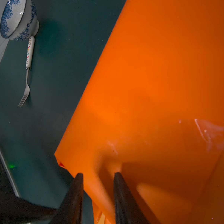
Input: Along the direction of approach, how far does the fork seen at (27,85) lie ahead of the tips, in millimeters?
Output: Roughly 257 mm ahead of the tips.
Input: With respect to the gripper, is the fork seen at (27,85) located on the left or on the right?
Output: The answer is left.
